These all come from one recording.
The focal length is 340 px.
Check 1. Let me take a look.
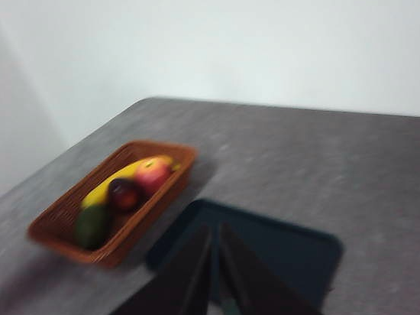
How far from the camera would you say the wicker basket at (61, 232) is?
As far as I can tell, the wicker basket at (61, 232) is 0.618 metres from the camera.
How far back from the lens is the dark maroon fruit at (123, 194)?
The estimated depth of the dark maroon fruit at (123, 194) from the camera is 0.606 metres.
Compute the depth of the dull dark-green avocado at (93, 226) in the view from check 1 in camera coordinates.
The distance from the camera to the dull dark-green avocado at (93, 226) in the view from check 1 is 0.562 metres.
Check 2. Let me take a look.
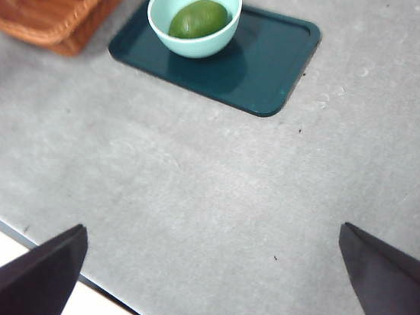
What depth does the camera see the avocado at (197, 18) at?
The z-distance from the camera to the avocado at (197, 18) is 0.429 metres.
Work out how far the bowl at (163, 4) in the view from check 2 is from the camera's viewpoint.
The z-distance from the camera to the bowl at (163, 4) in the view from check 2 is 0.450 metres.
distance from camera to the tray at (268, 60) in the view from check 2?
Along the camera's viewing axis, the tray at (268, 60) in the view from check 2 is 0.451 metres out.
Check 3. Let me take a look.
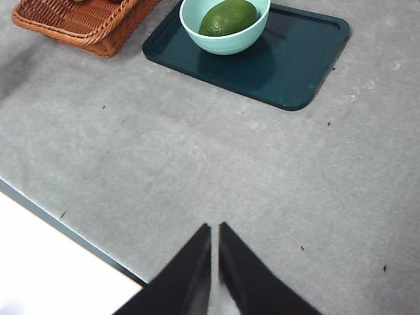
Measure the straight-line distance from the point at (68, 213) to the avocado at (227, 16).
Straight-line distance, the point at (68, 213) to the avocado at (227, 16): 0.313 metres.
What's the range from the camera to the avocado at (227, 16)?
The avocado at (227, 16) sits 0.442 metres from the camera.
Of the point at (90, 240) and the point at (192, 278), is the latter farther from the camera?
No.
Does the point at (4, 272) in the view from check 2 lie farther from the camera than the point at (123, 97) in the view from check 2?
No.
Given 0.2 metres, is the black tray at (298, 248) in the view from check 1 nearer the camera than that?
No.
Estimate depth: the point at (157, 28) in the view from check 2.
From where the picture was taken, the point at (157, 28) in the view from check 2 is about 0.430 metres away.
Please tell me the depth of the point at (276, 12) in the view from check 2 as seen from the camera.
The camera sees the point at (276, 12) in the view from check 2 at a depth of 0.493 metres.
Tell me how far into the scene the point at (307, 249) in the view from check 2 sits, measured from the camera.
From the lens, the point at (307, 249) in the view from check 2 is about 0.340 metres away.
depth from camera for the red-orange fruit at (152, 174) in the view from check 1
The range from the camera to the red-orange fruit at (152, 174) in the view from check 1 is 0.614 metres.
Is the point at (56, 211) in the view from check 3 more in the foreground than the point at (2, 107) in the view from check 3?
Yes.
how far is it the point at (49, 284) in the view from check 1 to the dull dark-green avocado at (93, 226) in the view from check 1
The segment joining the point at (49, 284) in the view from check 1 and the dull dark-green avocado at (93, 226) in the view from check 1 has a length of 0.110 metres.
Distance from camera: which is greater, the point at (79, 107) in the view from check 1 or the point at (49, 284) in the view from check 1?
Comparing the point at (49, 284) in the view from check 1 and the point at (79, 107) in the view from check 1, the more distant object is the point at (79, 107) in the view from check 1.
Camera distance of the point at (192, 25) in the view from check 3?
As far as I can tell, the point at (192, 25) in the view from check 3 is 0.462 metres from the camera.
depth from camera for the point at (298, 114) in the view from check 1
The point at (298, 114) in the view from check 1 sits 0.806 metres from the camera.
